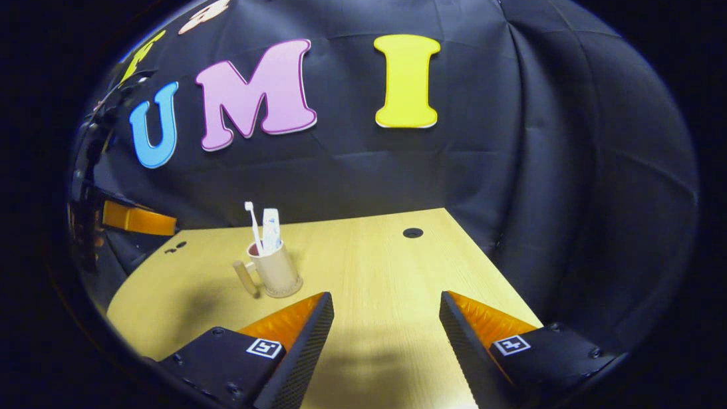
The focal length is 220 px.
Prompt: How far would I have to move to get from point (258, 295) to point (283, 130) in a straight line? Report lengths in centimeters. Digits only.
Response: 45.1

Prompt: In three-dimensional space, how far apart are point (369, 268) and point (261, 340)? Report lengths in centimeters. Digits only.
Response: 36.8

Prompt: If I'm looking through this camera, how far away is point (261, 340)? Report lengths in centimeters. Digits only.
Response: 7.1

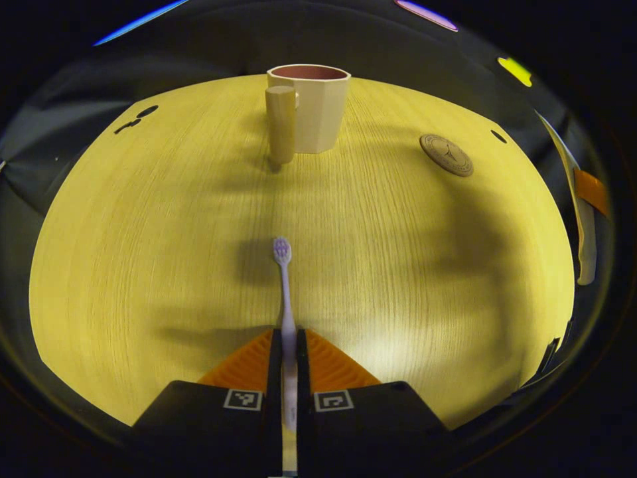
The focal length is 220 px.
Prompt: How far would I have to move to get from point (216, 129) to point (391, 186) in a straight line? Report lengths in centimeters. Digits only.
Response: 23.4

Prompt: In three-dimensional space, how far apart are point (250, 206) and point (178, 204)? Report lengths in centimeters. Digits only.
Response: 7.7

Prompt: If I'm looking through this camera, how far away is point (216, 129)? Report lengths in centimeters. Digits only.
Response: 22.4

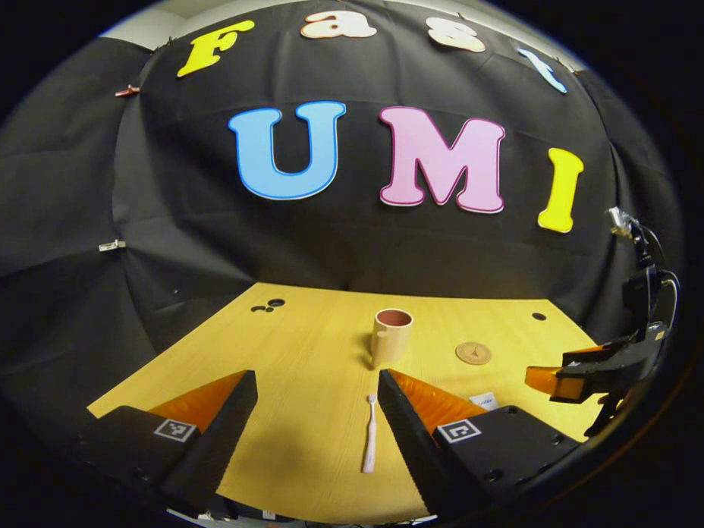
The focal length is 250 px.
Prompt: How far would I have to move to get from point (190, 161) to point (389, 187) in a straight line? Report lengths in centimeters. Digits only.
Response: 60.0

Prompt: In three-dimensional space, how far apart are point (159, 115) and point (121, 215)? Report lengths in centimeters. Digits only.
Response: 42.0

Prompt: If I'm looking through this camera, how far away is point (121, 215)? Report lengths in centimeters. Digits only.
Response: 46.3

